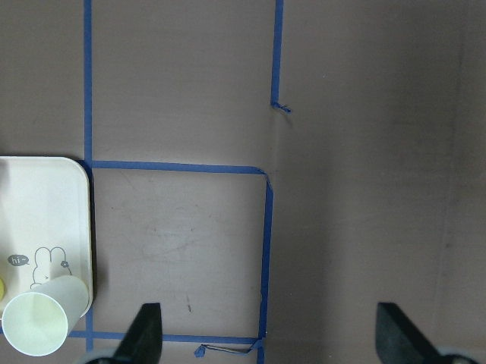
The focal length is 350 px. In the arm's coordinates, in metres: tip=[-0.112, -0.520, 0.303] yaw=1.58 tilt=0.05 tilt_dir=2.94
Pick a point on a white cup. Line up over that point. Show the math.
White cup: at (39, 318)
Going straight down, the gripper lands at: (253, 210)
Error right in the picture ~ -0.282 m
Error up in the picture ~ -0.132 m
Picture right, in the arm's axes = (cos(yaw), sin(yaw)) = (cos(1.58), sin(1.58)) = (-0.009, 1.000)
Picture up, in the arm's axes = (-sin(yaw), cos(yaw)) = (-1.000, -0.009)
Move = error right * picture right + error up * picture up = -0.282 * (-0.009, 1.000) + (-0.132) * (-1.000, -0.009) = (0.135, -0.281) m
Target = tip + move = (-0.112, -0.520) + (0.135, -0.281) = (0.023, -0.801) m
Length of the move = sqrt(0.135**2 + (-0.281)**2) = 0.312 m
Lined up already (within 0.02 m)? 0.312 >= 0.02, so no
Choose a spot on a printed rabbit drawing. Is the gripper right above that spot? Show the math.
Printed rabbit drawing: at (51, 263)
Going straight down, the gripper lands at: (253, 210)
Error right in the picture ~ -0.278 m
Error up in the picture ~ -0.067 m
Picture right, in the arm's axes = (cos(yaw), sin(yaw)) = (cos(1.58), sin(1.58)) = (-0.009, 1.000)
Picture up, in the arm's axes = (-sin(yaw), cos(yaw)) = (-1.000, -0.009)
Move = error right * picture right + error up * picture up = -0.278 * (-0.009, 1.000) + (-0.067) * (-1.000, -0.009) = (0.070, -0.277) m
Target = tip + move = (-0.112, -0.520) + (0.070, -0.277) = (-0.042, -0.797) m
Length of the move = sqrt(0.070**2 + (-0.277)**2) = 0.286 m
Lined up (within 0.02 m)? 0.286 >= 0.02, so no
